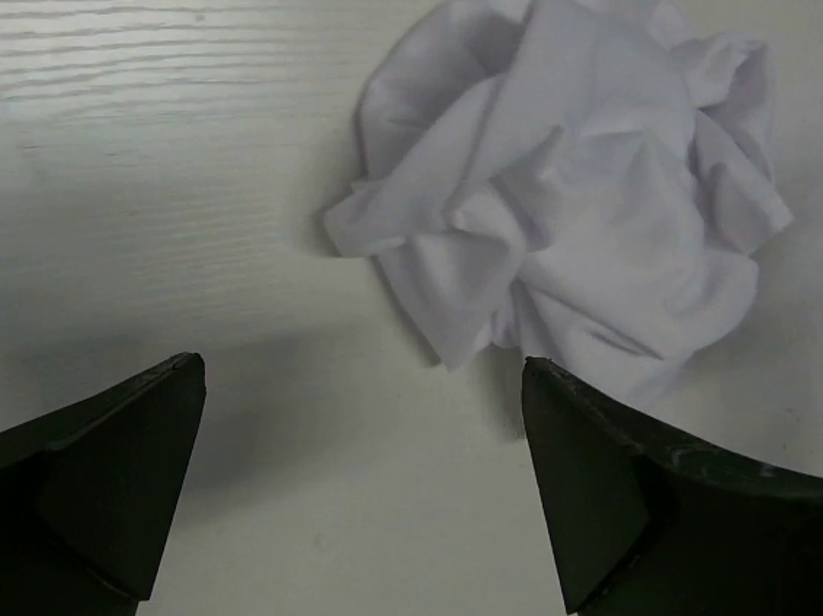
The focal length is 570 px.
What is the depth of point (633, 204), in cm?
21.8
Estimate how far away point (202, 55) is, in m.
0.19
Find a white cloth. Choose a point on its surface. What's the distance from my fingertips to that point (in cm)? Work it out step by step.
Where the fingertips would meet: pixel (359, 369), depth ≈ 14.9 cm
White cloth: pixel (567, 201), depth ≈ 18.1 cm
Forward = object depth - fingertip depth = 18.1 - 14.9 = 3.2 cm
Right of the fingertips ≈ 6.5 cm
Down from the fingertips ≈ -5.0 cm
Total distance = √(forward² + right² + down²) = √(3.2² + 6.5² + (-5.0)²) = 8.8 cm
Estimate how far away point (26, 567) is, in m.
0.08
